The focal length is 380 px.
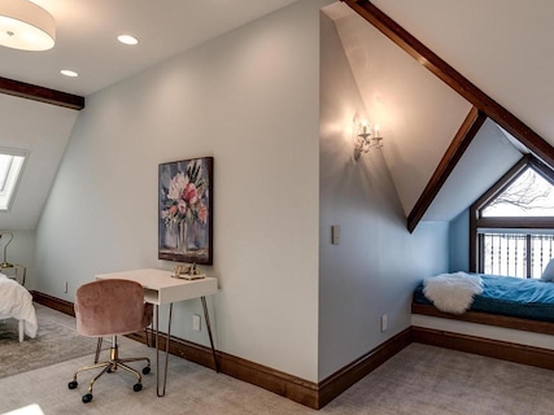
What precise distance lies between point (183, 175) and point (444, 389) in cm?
280

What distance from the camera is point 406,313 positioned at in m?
3.86

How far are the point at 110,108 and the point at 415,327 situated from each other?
426 cm

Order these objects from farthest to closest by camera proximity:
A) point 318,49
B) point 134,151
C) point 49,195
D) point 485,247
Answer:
1. point 49,195
2. point 485,247
3. point 134,151
4. point 318,49

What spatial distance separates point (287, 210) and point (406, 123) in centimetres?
130

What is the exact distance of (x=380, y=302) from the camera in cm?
334

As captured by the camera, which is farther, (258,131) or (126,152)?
(126,152)

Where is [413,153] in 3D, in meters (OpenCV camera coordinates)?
(1.23, -0.48, 3.29)

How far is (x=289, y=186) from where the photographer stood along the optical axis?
2.75 metres

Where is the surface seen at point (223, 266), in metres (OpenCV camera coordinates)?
(-0.43, 0.49, 3.21)

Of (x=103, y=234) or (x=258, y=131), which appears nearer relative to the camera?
(x=258, y=131)

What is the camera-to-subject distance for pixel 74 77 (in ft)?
14.7

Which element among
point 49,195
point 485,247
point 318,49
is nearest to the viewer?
point 318,49

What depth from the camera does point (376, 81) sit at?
116 inches

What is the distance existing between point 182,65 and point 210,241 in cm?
172

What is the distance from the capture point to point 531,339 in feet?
10.7

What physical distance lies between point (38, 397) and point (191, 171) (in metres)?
2.01

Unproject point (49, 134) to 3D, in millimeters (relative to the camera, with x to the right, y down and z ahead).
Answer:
(-3019, -989, 5370)

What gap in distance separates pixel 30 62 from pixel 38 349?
2.92 m

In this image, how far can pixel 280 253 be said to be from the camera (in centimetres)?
280

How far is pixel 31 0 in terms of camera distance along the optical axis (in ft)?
9.53

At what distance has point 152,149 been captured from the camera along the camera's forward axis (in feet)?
13.0

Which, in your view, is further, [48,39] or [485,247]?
[485,247]
